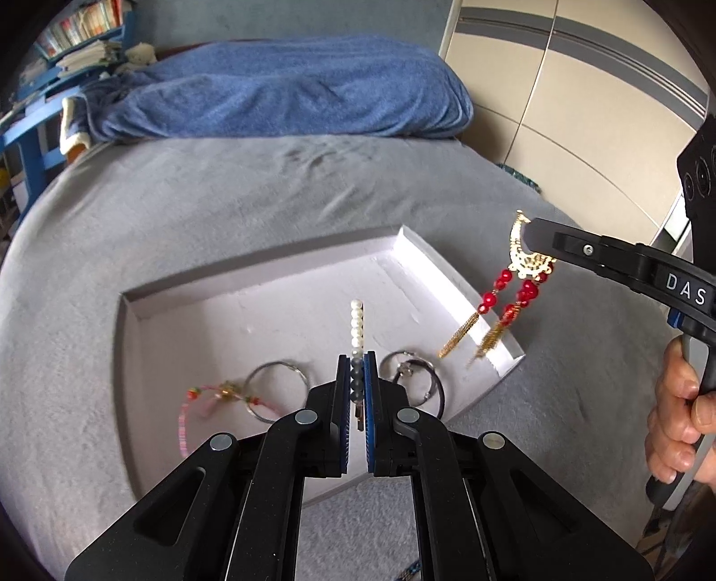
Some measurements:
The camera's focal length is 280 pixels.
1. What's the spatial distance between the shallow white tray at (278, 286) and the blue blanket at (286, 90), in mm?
700
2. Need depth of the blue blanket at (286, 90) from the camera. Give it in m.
0.612
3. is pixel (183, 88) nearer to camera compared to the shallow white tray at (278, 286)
no
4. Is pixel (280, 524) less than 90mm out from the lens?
yes
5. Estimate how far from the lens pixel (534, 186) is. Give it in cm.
99.9
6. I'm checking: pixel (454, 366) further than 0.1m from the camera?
yes
